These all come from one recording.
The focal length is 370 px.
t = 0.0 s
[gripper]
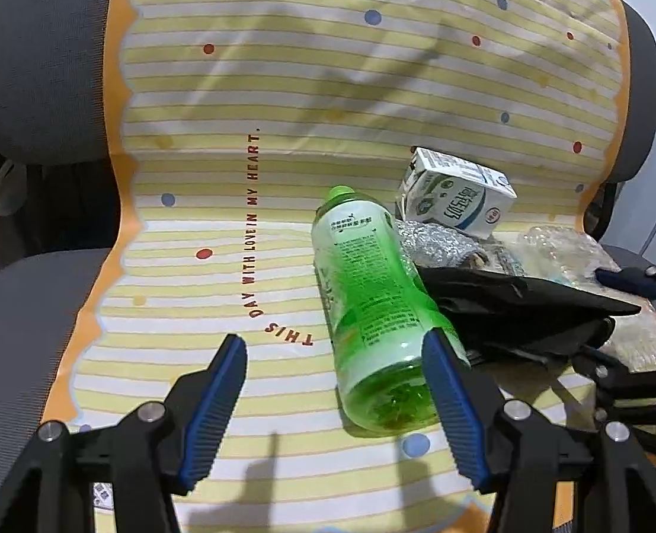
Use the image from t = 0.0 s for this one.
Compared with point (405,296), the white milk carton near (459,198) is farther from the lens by 6.0 in.
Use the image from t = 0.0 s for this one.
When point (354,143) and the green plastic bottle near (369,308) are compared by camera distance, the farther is point (354,143).
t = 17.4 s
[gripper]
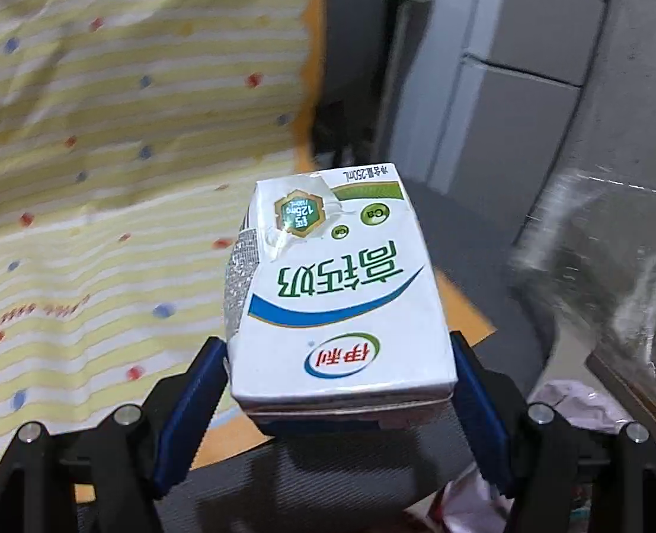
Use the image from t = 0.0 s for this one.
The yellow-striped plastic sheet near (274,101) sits 11.7 in from the camera.
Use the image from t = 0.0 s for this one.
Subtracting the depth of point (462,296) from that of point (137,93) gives 2.1 in.
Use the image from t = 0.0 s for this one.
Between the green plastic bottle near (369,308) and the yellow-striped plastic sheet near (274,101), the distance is 8.3 in.
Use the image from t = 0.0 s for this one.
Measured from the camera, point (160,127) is 11.5 in away.
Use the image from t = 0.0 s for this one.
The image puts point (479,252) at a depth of 12.1 in.
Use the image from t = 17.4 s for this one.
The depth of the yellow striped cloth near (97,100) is 11.4 in.
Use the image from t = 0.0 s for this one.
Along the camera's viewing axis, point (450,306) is 8.5 in out.
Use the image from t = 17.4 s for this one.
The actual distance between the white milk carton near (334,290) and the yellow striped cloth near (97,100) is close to 13.4 in.
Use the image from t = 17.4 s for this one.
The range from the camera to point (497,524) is 14.4 in.
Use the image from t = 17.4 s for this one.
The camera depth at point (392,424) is 4.4 in.
